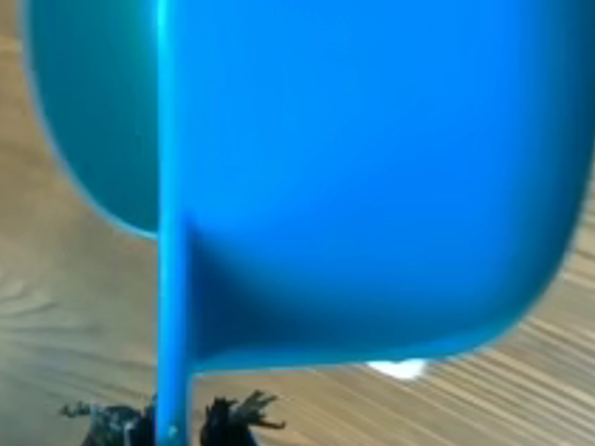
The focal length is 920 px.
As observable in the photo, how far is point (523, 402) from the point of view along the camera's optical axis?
1.163ft

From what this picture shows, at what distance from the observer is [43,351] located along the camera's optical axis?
0.595 meters

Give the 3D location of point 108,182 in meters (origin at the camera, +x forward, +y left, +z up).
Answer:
(0.360, 0.076, 0.016)

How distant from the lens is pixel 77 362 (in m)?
0.566

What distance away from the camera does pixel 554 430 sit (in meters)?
0.347

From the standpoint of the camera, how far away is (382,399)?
401 millimetres

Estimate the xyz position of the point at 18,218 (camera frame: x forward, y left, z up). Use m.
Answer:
(0.596, 0.186, 0.003)

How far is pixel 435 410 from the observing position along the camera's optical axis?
383mm

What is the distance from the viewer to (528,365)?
0.350 metres

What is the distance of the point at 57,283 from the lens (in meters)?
0.571

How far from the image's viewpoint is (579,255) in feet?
1.083
